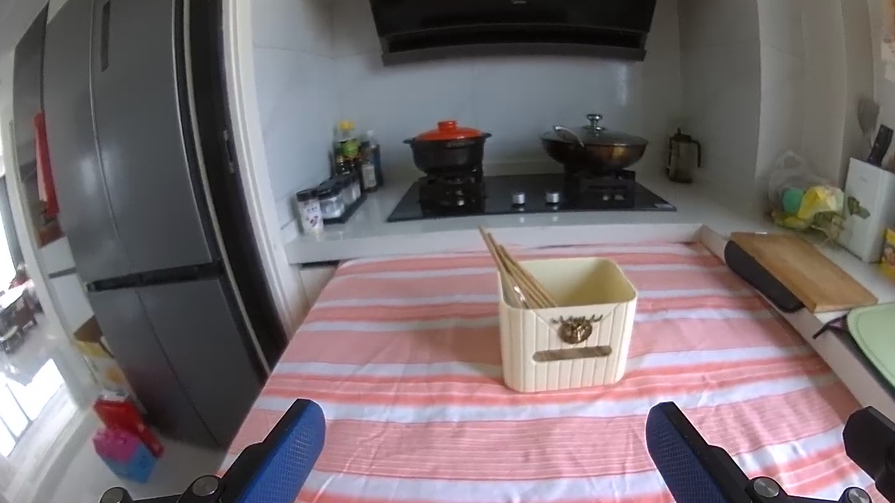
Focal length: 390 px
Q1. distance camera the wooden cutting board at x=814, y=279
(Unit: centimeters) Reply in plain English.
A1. Relative to the camera, the wooden cutting board at x=814, y=279 sits at a depth of 51.8 centimeters.

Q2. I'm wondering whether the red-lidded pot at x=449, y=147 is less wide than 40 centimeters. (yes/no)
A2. yes

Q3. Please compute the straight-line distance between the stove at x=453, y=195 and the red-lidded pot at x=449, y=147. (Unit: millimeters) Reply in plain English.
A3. A string stretched from the stove at x=453, y=195 to the red-lidded pot at x=449, y=147 would measure 135 millimeters.

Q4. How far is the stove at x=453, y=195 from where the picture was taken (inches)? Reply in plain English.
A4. The distance between the lens and the stove at x=453, y=195 is 40.9 inches.

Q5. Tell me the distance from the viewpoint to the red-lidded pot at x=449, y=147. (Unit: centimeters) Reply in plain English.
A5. The red-lidded pot at x=449, y=147 lies at roughly 97.8 centimeters from the camera.

